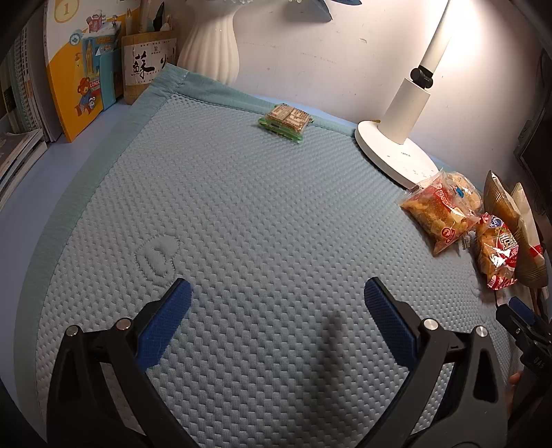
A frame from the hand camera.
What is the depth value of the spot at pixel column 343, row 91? 11.9 in
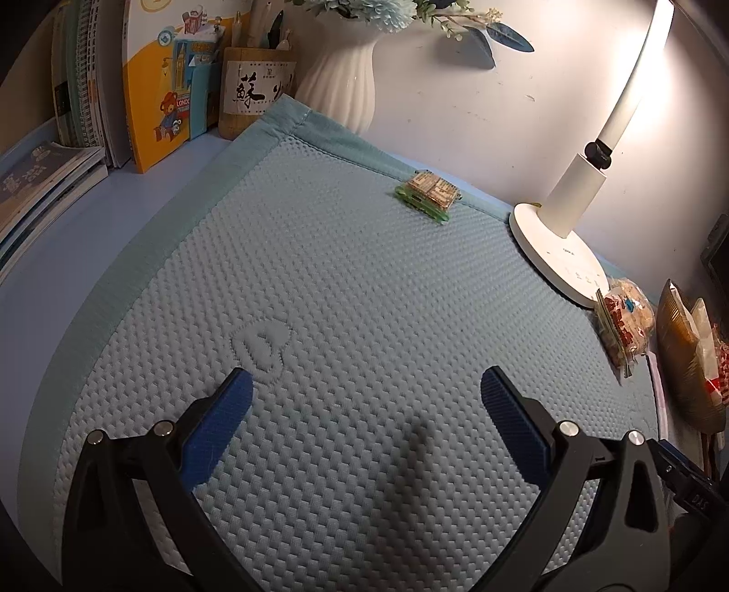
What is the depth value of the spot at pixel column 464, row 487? 4.1 in
